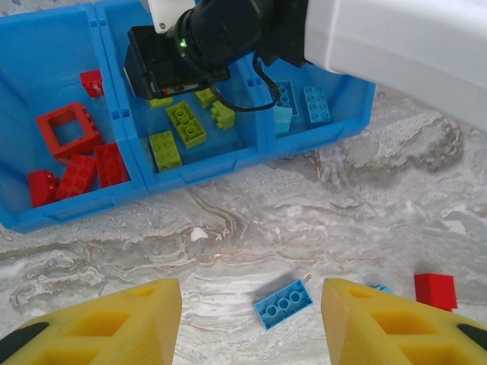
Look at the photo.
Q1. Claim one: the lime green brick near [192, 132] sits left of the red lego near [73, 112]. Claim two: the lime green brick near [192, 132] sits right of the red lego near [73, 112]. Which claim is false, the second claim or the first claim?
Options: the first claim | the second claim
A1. the first claim

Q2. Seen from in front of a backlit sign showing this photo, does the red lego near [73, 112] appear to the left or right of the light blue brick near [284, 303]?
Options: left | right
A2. left

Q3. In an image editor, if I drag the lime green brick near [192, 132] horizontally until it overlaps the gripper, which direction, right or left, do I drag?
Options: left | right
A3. right

